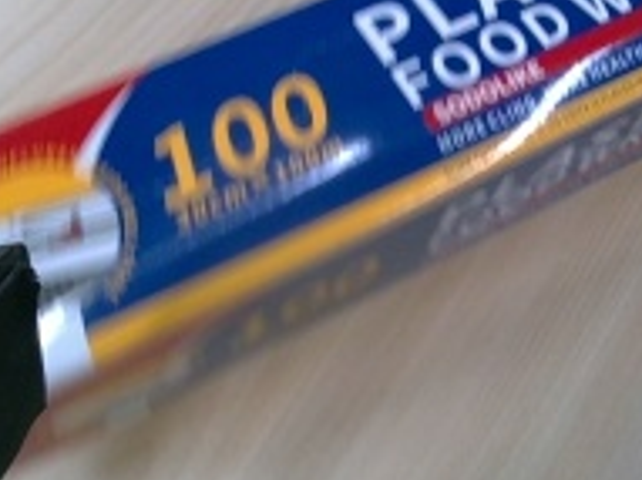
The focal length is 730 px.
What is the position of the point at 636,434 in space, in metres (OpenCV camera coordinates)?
(0.096, 0.059, 0.224)

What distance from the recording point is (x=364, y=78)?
14.7cm

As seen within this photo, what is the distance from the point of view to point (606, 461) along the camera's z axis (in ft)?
0.724

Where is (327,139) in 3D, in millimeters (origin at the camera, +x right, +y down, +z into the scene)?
(1, -20, 143)

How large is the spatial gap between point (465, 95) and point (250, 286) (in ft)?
0.189

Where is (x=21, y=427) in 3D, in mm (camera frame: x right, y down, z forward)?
(-35, 22, 85)

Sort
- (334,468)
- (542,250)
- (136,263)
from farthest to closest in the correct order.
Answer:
1. (542,250)
2. (334,468)
3. (136,263)

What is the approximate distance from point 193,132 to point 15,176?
3.5cm

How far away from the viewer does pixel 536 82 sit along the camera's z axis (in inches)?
5.90

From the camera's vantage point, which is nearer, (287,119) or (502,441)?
(287,119)

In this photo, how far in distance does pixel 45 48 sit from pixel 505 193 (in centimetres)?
18.0

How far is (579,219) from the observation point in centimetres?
24.9

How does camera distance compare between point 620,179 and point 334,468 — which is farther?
point 620,179

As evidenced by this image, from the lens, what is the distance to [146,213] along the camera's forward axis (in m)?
0.137

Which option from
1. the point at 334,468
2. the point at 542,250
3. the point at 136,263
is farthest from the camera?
the point at 542,250

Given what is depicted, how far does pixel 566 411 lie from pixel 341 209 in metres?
0.124

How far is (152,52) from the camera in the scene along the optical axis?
0.866 feet

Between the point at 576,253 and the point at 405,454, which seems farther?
the point at 576,253

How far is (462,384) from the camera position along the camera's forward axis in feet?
0.743

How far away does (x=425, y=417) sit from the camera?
0.729ft

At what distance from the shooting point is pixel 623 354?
9.18 inches

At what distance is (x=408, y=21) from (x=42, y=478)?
6.39 inches

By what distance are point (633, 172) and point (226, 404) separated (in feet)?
0.525
